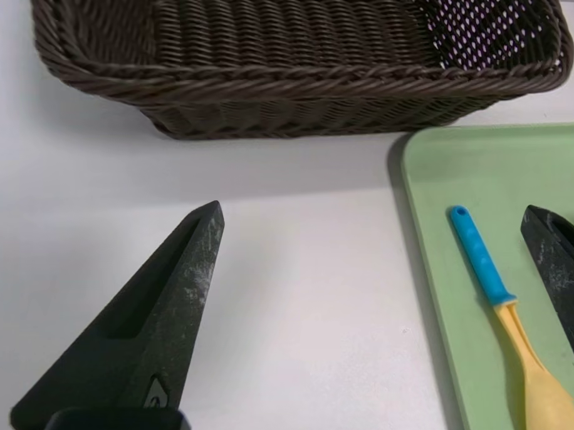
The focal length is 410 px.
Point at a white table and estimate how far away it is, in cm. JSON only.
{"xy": [290, 313], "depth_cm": 25.8}
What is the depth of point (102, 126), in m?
0.29
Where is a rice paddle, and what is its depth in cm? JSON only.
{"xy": [502, 313], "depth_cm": 26.9}
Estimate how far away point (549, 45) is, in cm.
25.3
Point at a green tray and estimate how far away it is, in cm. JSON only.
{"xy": [541, 156], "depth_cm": 34.2}
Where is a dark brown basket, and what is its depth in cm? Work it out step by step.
Location: (290, 82)
Edge pixels: (47, 70), (571, 70)
Size in the image = 571 - 47 = 524 px
Real size ~ 28.4 cm
Depth = focal length * real size / size in the image = 410 * 28.4 / 524 = 22.2 cm
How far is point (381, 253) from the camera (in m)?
0.28
